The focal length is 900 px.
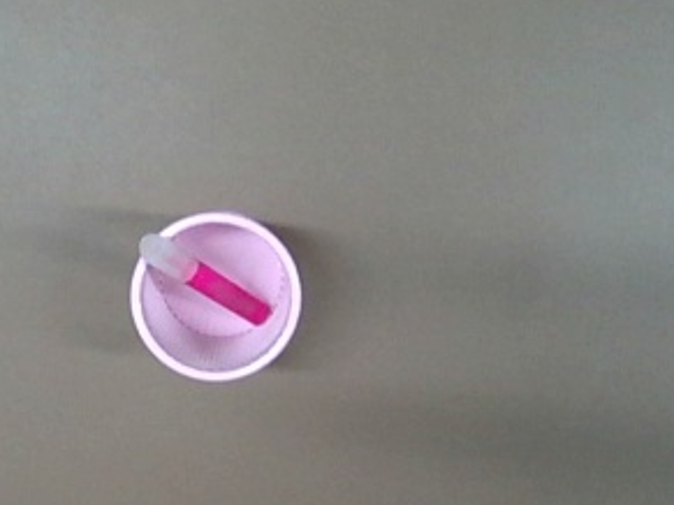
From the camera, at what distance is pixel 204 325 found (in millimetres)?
561

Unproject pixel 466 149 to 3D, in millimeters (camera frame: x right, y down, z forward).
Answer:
(76, -61, 572)

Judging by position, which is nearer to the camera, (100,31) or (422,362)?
(100,31)

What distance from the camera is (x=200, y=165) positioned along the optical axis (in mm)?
558

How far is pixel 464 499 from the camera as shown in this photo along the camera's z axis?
0.59 m

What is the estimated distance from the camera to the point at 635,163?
0.58m

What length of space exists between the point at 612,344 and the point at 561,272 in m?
0.06

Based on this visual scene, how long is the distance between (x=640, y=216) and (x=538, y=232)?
0.201 feet

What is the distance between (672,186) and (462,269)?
0.437 ft

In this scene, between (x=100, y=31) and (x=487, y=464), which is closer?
(x=100, y=31)

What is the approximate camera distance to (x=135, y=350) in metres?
0.56

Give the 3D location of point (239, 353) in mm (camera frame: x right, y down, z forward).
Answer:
(-57, 59, 521)

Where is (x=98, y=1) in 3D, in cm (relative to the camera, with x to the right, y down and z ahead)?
(-14.4, -15.2, 54.4)

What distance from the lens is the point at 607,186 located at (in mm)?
582

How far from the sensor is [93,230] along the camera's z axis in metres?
0.56

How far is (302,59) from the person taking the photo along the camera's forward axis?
1.831 feet

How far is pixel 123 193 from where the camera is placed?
1.823 feet

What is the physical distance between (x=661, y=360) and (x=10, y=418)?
1.372ft

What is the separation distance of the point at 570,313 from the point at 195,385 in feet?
0.79

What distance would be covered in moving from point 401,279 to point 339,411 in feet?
0.31
